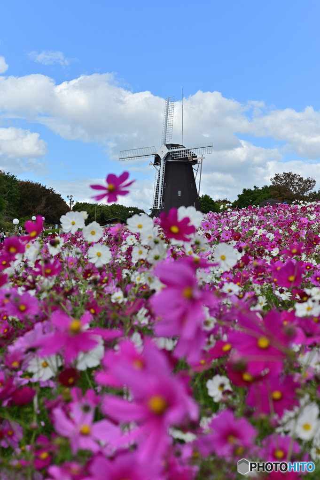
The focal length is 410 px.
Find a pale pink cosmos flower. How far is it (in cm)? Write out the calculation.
Position in the image: (113, 187)
Edge pixels: (92, 198), (134, 180)
Span in the image = √((134 - 92)² + (198 - 180)²) = 46 px
Physical span ≈ 7.6 cm
Distance = focal length · physical span / span in the image = 410 · 7.6 / 46 = 67.7 cm
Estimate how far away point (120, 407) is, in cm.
37.8
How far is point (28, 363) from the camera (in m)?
0.673
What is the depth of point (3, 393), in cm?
61.1
